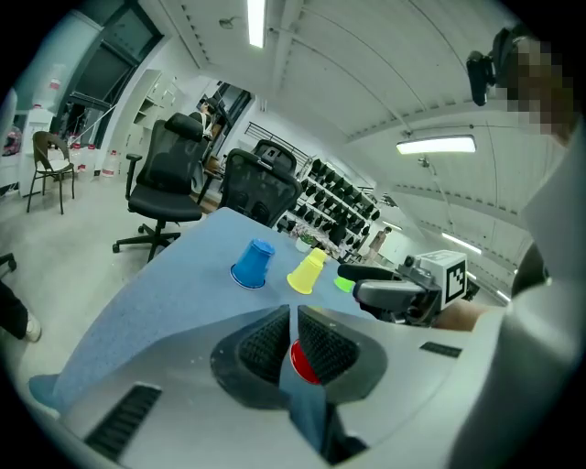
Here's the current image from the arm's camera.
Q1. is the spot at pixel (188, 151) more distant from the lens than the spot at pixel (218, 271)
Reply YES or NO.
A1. YES.

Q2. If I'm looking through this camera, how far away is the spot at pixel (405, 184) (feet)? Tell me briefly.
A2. Somewhere near 9.4 feet.

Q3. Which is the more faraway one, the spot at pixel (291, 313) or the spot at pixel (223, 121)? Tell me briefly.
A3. The spot at pixel (223, 121) is further.

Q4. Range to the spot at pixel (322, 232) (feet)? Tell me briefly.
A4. The camera is 9.3 feet from the spot at pixel (322, 232).

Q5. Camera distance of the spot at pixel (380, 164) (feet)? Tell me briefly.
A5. I'd estimate 9.2 feet.

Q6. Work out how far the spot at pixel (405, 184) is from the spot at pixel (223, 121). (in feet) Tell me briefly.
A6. Best guess: 22.7 feet.

